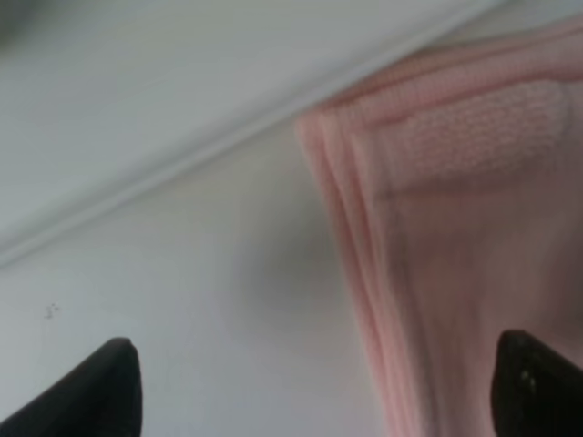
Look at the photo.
Question: Please report the distance between the lens and the spot at pixel x=107, y=141. [metres] Answer in JSON.
Answer: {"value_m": 0.140}

Question: I'd like the distance from the camera to the spot at pixel x=235, y=326. [metres] Answer in JSON.
Answer: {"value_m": 0.154}

Question: What's the depth to the spot at pixel x=491, y=244? [metres] Answer in JSON.
Answer: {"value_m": 0.144}

Question: What's the range from the camera to the spot at pixel x=152, y=271? [metres] Answer in JSON.
Answer: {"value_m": 0.149}

Question: Tell me how far into the scene the spot at pixel x=72, y=121 sits, measured from the camera. [metres] Answer in JSON.
Answer: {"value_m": 0.139}

Question: Guess how far the spot at pixel x=166, y=352 is from the lens. [metres] Answer in JSON.
Answer: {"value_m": 0.154}

Question: distance the spot at pixel x=72, y=121 and the spot at pixel x=491, y=244
[metres] Answer in JSON.
Answer: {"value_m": 0.111}

Question: What's the depth of the spot at pixel x=332, y=333 in this frame? [metres] Answer in JSON.
Answer: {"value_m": 0.154}

